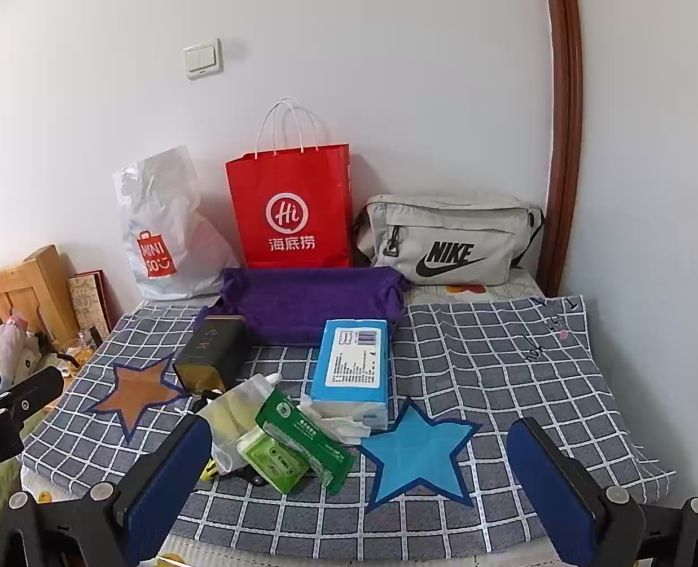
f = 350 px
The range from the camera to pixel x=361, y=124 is 69cm.
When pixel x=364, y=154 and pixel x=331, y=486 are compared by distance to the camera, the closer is pixel x=331, y=486.
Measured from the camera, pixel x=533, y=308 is 59cm away.
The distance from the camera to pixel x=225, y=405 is 35cm.
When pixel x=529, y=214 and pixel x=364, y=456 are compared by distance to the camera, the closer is pixel x=364, y=456.
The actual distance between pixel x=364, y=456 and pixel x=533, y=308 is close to 43cm.
